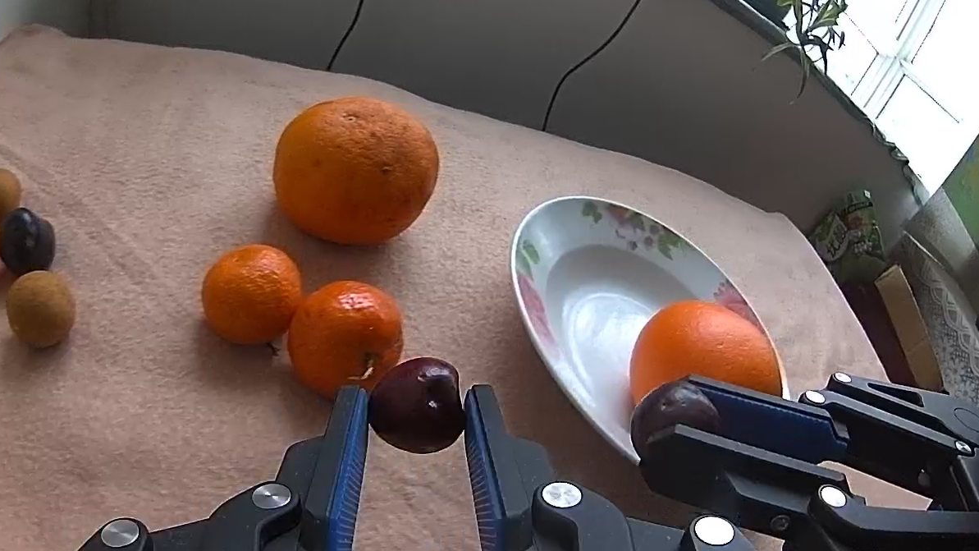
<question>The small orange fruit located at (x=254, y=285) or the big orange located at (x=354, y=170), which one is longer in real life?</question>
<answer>The big orange.</answer>
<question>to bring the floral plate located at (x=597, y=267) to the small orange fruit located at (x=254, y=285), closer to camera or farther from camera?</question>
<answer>Closer.</answer>
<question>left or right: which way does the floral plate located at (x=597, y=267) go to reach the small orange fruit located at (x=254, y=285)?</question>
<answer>Left.</answer>
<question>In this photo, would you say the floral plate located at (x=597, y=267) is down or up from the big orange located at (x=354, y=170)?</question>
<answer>Down.</answer>
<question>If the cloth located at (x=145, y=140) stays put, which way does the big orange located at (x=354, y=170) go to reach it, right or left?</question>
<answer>Left.</answer>
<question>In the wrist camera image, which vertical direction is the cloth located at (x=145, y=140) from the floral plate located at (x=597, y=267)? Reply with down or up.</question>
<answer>Up.</answer>
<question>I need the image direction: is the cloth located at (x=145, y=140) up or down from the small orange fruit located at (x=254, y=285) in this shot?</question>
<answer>Up.</answer>
